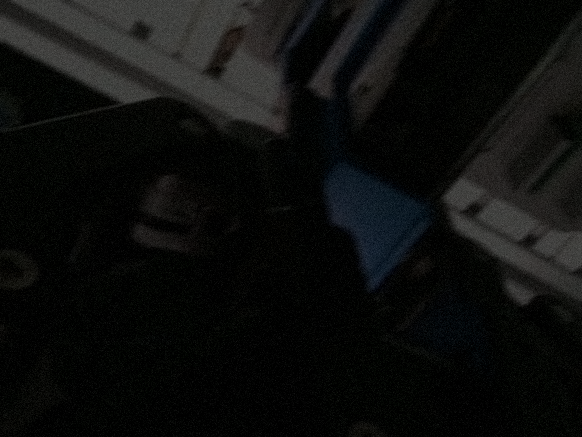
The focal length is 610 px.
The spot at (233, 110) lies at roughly 0.31 m from the camera.
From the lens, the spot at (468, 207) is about 0.34 m away.
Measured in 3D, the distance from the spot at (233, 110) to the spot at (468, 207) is 0.14 m.
